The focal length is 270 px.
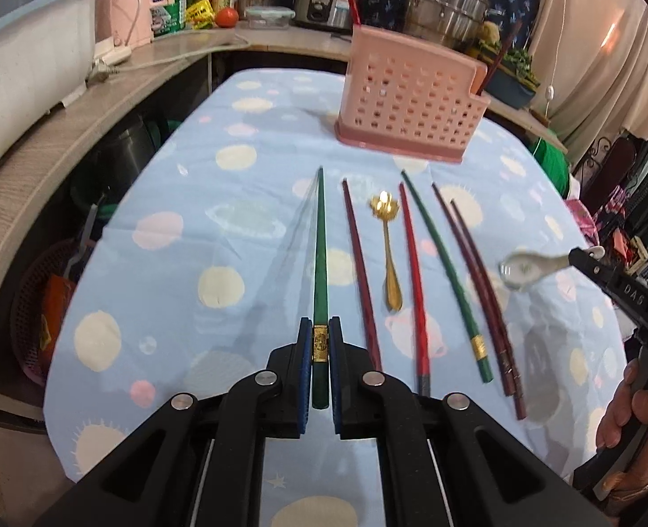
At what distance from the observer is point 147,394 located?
0.137 m

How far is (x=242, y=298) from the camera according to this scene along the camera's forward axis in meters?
0.187

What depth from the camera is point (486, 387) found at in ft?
0.570

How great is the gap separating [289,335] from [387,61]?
0.913 feet

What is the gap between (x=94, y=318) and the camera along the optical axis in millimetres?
152

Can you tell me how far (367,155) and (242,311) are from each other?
23.2 cm

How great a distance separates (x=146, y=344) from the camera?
154 millimetres

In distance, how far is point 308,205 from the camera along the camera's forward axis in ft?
0.807

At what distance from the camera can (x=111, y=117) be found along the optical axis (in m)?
0.200

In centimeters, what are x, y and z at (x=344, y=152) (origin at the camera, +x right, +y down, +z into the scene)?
(2.5, -13.0, 30.3)

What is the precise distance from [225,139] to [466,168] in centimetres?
32.5

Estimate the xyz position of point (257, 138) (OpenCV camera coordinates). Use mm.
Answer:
(-80, -150, 297)

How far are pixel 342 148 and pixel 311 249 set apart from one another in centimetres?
15.7

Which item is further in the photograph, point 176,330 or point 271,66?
point 271,66

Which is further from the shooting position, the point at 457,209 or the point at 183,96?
the point at 183,96

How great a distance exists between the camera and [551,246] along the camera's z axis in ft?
0.930

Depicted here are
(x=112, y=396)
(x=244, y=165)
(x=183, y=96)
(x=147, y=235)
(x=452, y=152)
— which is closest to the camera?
(x=112, y=396)
